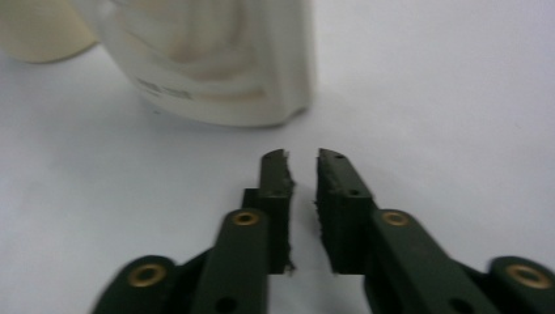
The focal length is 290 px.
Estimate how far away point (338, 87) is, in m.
0.148
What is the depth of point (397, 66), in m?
0.151
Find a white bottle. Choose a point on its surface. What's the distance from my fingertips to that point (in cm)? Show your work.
Where the fingertips would meet: pixel (299, 173), depth: about 11.2 cm
White bottle: pixel (212, 55), depth: about 10.0 cm
Forward = object depth - fingertip depth = 10.0 - 11.2 = -1.2 cm
Right of the fingertips: about -3.1 cm
Down from the fingertips: about -4.2 cm
Total distance = sqrt(forward^2 + right^2 + down^2) = sqrt((-1.2)^2 + (-3.1)^2 + (-4.2)^2) = 5.4 cm
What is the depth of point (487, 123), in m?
0.131
